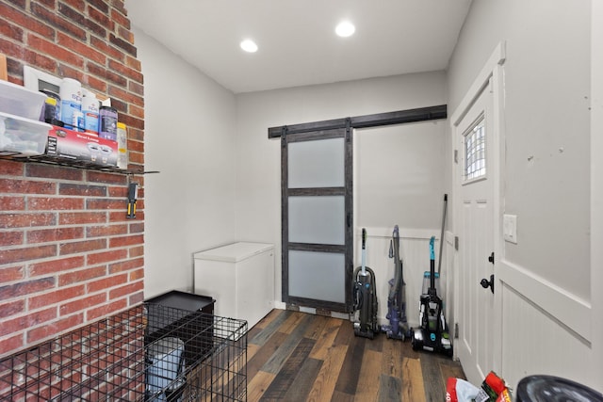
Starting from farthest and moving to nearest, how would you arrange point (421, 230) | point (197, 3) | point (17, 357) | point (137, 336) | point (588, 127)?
1. point (421, 230)
2. point (197, 3)
3. point (137, 336)
4. point (17, 357)
5. point (588, 127)

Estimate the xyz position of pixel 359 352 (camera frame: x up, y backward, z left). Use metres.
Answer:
(-1.34, -2.25, -0.51)

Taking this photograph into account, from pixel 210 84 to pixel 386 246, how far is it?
2.68 metres

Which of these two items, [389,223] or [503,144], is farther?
[389,223]

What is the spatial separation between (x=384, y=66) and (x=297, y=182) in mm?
1537

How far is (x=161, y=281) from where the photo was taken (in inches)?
87.4

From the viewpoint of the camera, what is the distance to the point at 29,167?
3.62ft

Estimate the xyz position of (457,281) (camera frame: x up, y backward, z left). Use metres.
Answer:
(-0.67, -2.09, -1.28)

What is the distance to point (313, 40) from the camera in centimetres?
217

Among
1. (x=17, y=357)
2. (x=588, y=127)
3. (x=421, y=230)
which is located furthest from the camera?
(x=421, y=230)

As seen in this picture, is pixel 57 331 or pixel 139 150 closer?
pixel 57 331

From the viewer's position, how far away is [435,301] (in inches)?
90.4

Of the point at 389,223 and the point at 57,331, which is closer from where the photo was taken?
the point at 57,331

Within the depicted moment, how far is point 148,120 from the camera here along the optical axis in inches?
83.4

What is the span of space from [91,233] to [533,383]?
5.85 feet

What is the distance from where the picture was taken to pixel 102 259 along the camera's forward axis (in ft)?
4.49

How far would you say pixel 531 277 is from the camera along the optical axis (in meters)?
0.98

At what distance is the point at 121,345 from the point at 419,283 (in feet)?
8.34

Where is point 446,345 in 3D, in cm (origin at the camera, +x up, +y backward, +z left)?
(-124, -218, -124)

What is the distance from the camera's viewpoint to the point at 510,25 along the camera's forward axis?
117cm

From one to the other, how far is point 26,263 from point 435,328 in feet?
9.10

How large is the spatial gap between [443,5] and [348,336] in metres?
2.86

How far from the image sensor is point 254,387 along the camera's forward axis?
1810 mm
